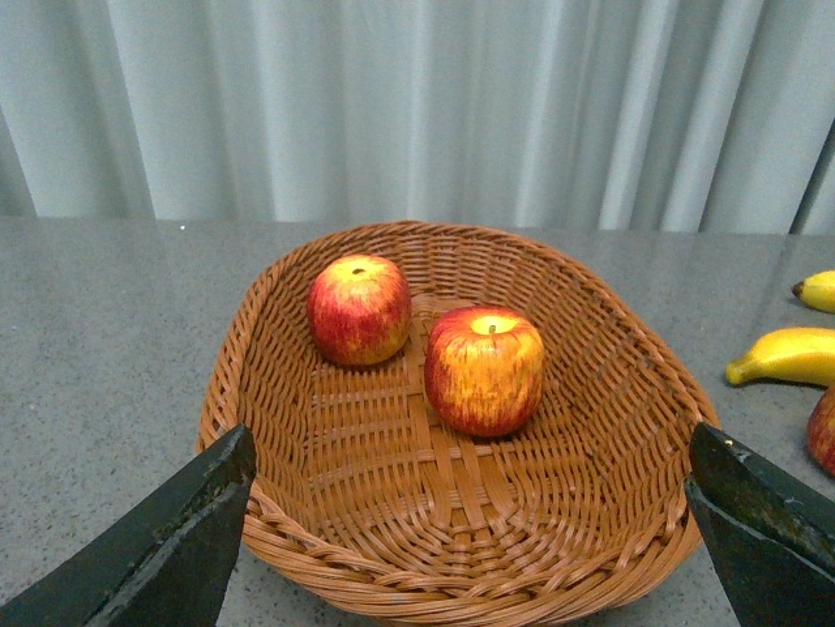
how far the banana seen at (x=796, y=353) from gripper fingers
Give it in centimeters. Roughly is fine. 37
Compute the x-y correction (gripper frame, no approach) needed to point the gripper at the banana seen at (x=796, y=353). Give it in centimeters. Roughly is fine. right by 26, down by 13
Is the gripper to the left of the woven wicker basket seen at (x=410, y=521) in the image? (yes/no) no
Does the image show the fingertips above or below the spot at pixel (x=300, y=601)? above
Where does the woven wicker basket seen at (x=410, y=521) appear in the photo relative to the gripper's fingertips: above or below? below
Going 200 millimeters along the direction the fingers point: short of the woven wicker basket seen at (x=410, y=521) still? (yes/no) no
